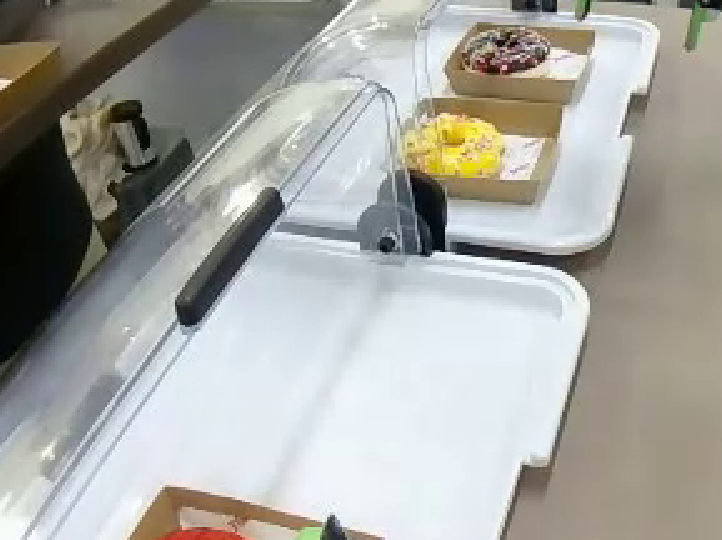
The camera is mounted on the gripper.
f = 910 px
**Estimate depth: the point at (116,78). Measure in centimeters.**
194.3 centimeters

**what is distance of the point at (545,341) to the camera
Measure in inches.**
24.2 inches

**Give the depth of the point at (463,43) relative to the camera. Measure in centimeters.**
95.5 centimeters

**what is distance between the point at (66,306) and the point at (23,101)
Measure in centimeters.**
23.2 centimeters

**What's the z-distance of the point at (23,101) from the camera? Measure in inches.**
24.8 inches

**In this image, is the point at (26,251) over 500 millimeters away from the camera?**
Yes

